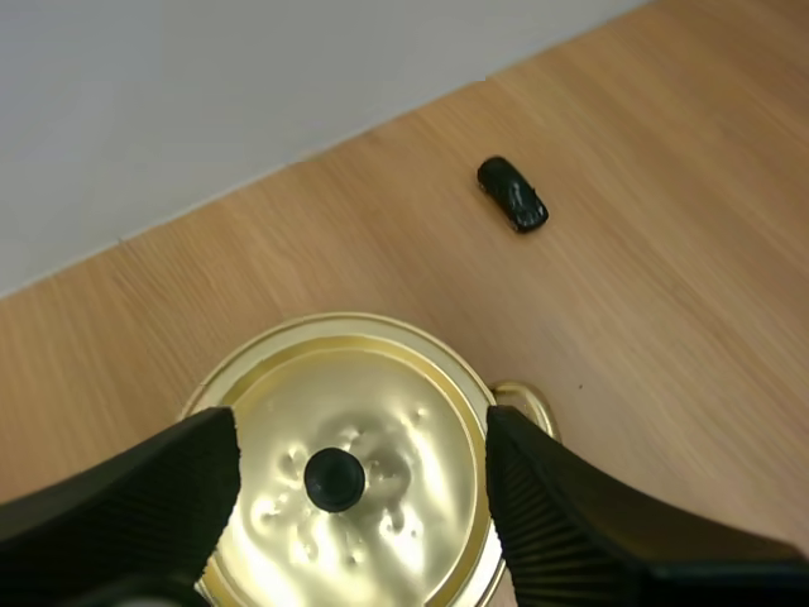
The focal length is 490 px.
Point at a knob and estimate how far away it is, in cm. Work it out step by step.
Pixel: (335, 479)
Endpoints: (311, 457), (356, 503)
Apparent size = √((356 − 311)² + (503 − 457)²) = 64 px
Actual size ≈ 2.9 cm
Depth = focal length × actual size / apparent size = 490 × 2.9 / 64 = 22.2 cm
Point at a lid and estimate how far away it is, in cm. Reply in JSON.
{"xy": [393, 417], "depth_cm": 24.3}
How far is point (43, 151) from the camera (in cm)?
27.3
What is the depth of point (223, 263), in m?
0.36
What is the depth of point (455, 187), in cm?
39.3
